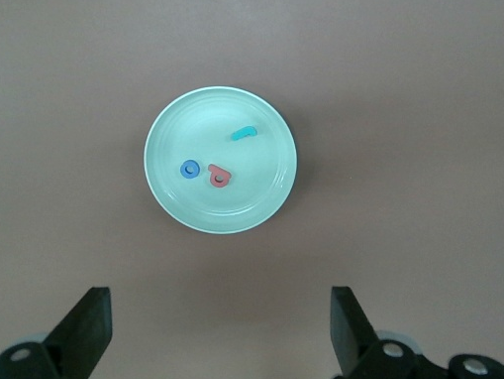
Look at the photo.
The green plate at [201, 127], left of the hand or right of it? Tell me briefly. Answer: To grasp the green plate at [201, 127], the jaws have to slide left.
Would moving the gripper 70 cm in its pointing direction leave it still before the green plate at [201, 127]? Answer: No.
